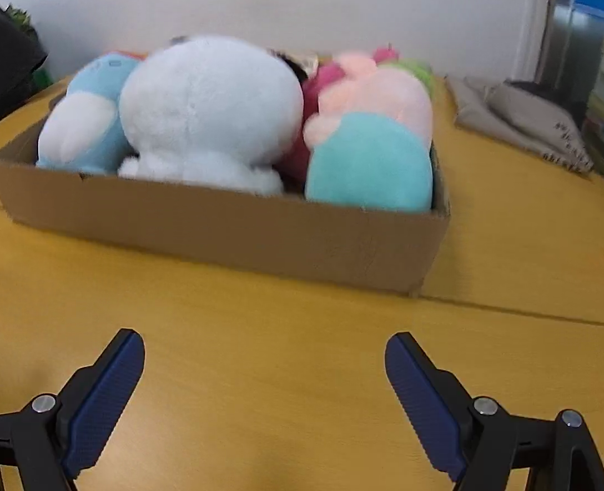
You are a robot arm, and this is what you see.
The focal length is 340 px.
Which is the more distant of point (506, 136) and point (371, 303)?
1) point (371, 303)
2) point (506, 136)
2
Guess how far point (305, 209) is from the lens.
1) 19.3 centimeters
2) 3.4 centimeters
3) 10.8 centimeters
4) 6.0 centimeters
1
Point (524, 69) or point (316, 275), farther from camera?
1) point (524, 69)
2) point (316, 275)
1
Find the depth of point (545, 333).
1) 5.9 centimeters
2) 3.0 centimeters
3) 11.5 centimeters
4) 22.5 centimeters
4
